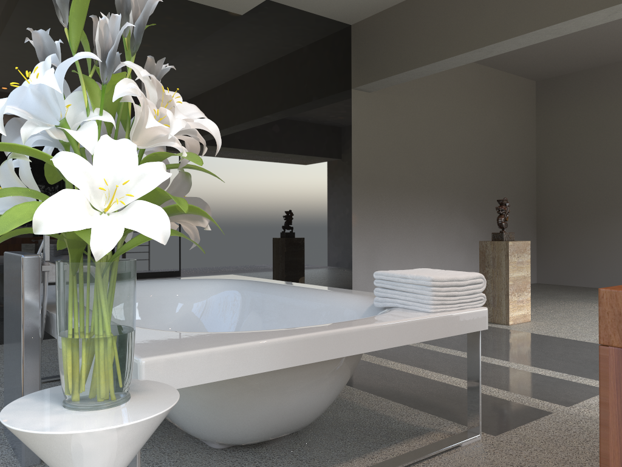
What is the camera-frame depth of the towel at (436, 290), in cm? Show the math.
Edges: (374, 290), (484, 290)
Actual size parallel to the image plane ≈ 42.8 cm
Apparent size = 484 - 374 = 110 px
Focal length ≈ 540 px
Distance from the camera = focal length * actual size / apparent size = 540 * 42.8 / 110 = 210.1 cm
